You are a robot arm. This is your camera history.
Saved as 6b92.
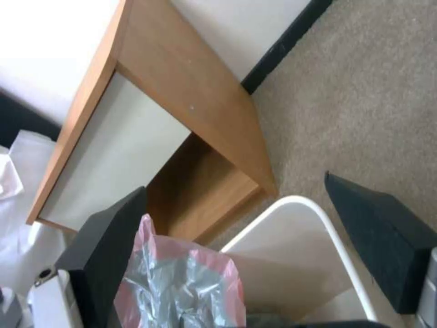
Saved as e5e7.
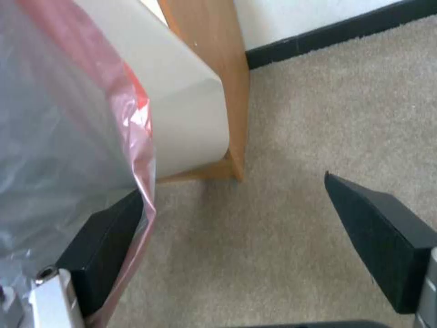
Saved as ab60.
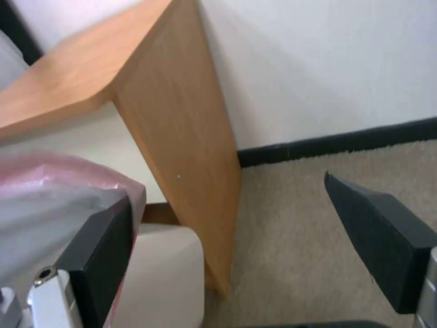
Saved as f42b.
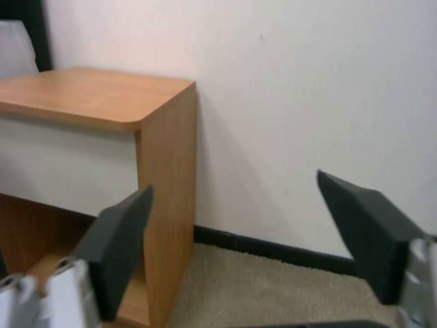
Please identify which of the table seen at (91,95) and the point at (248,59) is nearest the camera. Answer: table seen at (91,95)
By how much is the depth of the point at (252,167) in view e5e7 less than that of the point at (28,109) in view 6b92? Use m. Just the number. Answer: 0.115
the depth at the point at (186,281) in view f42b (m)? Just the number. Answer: 0.687
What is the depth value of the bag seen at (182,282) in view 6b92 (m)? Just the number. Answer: 0.280
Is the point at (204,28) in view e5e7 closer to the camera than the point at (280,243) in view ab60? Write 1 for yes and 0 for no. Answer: 1
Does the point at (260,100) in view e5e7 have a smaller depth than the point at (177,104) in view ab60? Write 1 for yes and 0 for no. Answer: 0
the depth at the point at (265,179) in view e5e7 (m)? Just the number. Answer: 0.538
